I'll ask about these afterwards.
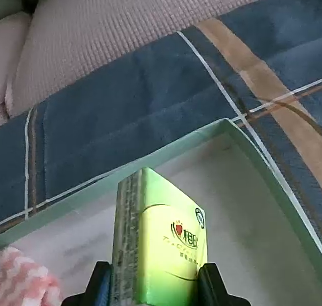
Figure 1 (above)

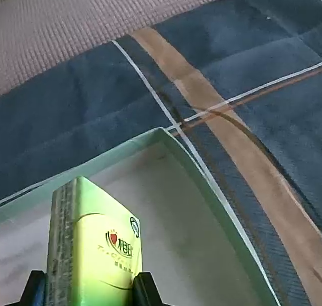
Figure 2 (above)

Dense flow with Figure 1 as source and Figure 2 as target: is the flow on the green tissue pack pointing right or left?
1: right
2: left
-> 2: left
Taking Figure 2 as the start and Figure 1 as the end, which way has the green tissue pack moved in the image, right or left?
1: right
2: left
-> 1: right
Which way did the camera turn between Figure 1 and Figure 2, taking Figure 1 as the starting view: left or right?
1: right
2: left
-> 1: right
